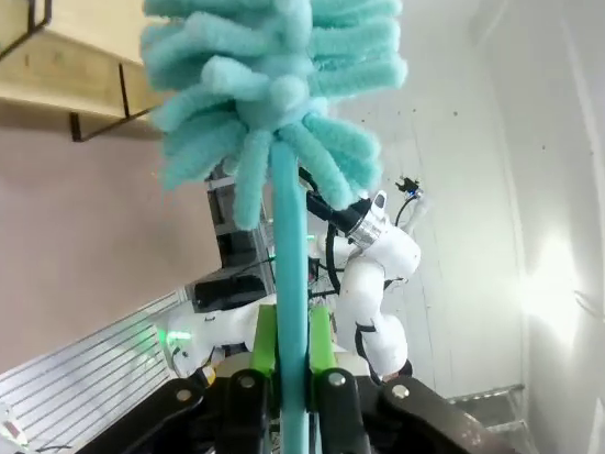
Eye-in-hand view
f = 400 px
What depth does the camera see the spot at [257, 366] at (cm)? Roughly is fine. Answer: 11 cm
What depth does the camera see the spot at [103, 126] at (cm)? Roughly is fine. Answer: 89 cm
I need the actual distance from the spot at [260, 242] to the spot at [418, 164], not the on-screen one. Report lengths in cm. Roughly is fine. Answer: 193 cm
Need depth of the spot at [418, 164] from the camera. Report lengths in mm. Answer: 3536 mm
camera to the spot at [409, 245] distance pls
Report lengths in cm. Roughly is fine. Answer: 86 cm
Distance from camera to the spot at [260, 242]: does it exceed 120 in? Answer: No
